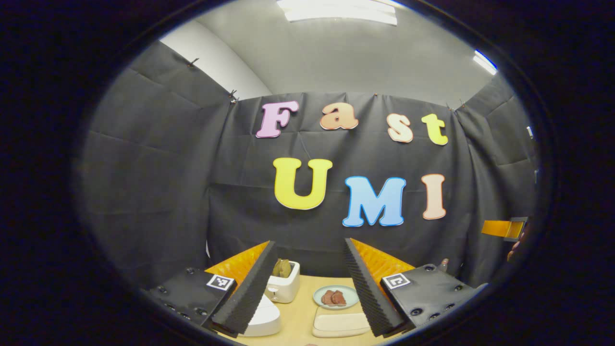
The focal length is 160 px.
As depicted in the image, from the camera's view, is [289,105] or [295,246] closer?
[295,246]

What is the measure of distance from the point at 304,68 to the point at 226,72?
4.049ft

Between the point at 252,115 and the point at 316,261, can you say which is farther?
the point at 252,115

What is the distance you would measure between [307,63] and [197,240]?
282.1cm

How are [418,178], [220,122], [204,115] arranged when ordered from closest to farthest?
1. [418,178]
2. [204,115]
3. [220,122]

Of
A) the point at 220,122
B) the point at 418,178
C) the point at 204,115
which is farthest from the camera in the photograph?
the point at 220,122

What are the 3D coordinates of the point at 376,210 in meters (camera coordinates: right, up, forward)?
(0.368, -0.219, 0.755)

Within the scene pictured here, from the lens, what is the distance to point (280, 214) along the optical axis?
861mm

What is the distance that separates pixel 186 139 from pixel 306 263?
1.17m

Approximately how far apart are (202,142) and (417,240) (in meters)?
1.56

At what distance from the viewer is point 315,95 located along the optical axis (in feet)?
3.33

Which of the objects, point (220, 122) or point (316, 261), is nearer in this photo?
point (316, 261)

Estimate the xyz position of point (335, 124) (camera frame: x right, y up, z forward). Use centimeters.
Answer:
(17.5, 37.3, 93.8)

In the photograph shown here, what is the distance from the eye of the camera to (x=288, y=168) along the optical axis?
91.4 centimetres

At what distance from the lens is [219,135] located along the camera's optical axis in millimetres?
1044

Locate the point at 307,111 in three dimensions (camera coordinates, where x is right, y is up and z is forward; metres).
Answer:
(-0.010, 0.508, 0.997)

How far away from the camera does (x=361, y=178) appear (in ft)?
2.68

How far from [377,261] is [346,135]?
2.973ft

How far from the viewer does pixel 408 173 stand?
0.76m

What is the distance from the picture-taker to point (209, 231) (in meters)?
0.91

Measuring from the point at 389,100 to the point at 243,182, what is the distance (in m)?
1.23

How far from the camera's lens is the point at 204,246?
2.693ft

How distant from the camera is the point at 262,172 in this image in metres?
0.94
